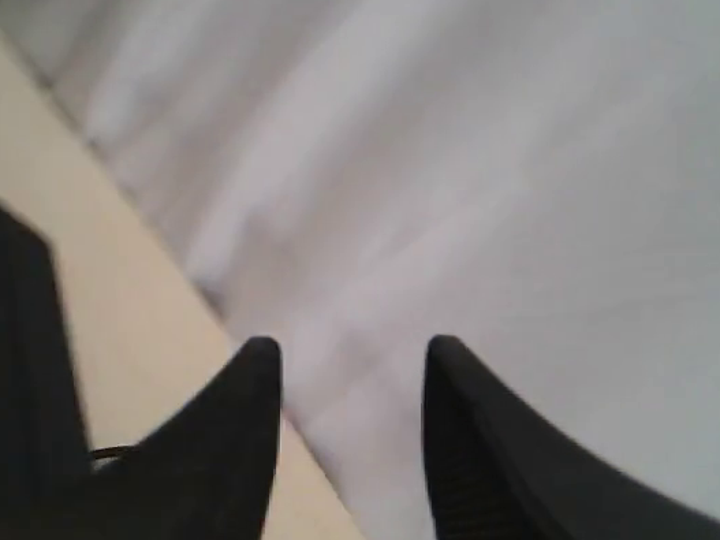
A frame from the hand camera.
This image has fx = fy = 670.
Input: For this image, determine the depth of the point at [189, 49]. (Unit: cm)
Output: 64.4 cm
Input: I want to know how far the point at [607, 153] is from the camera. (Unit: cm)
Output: 51.8 cm
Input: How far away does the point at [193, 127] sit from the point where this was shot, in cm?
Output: 65.4 cm
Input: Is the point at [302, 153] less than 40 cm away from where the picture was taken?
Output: No
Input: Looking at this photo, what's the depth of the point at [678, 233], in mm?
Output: 506 mm
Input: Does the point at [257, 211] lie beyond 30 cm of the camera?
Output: Yes
